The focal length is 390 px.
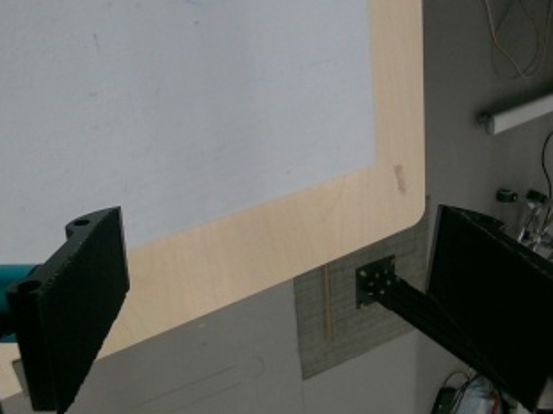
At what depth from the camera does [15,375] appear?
0.353 metres

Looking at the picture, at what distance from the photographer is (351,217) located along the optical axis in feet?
1.633

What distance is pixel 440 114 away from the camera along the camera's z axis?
1.436 metres

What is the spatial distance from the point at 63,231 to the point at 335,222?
30.7cm

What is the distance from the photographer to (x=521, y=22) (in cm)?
150.0

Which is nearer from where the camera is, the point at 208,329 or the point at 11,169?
the point at 11,169

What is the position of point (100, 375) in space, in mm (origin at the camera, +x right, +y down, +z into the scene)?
(-524, 504, 1101)

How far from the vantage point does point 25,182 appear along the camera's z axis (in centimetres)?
29.5

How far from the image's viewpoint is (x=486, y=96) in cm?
152.4

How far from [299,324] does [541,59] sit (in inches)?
54.75

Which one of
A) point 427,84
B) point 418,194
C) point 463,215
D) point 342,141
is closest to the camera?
point 463,215

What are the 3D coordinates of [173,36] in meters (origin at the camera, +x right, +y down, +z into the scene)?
(-0.088, -0.145, 0.319)

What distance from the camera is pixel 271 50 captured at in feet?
1.194

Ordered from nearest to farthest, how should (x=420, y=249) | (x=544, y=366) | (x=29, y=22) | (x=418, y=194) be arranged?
1. (x=544, y=366)
2. (x=29, y=22)
3. (x=418, y=194)
4. (x=420, y=249)

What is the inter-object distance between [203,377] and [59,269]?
134.9 centimetres

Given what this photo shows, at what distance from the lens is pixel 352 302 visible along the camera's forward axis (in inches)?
58.79

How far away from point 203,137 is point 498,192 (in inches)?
66.34

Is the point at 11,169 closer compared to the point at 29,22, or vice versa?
the point at 29,22

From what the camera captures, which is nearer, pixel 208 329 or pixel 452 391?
pixel 208 329

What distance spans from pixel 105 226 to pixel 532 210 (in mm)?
2009

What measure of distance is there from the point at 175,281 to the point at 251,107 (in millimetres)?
198

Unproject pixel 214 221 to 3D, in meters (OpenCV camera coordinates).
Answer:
(-0.067, 0.015, 0.407)

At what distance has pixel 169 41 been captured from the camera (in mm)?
319
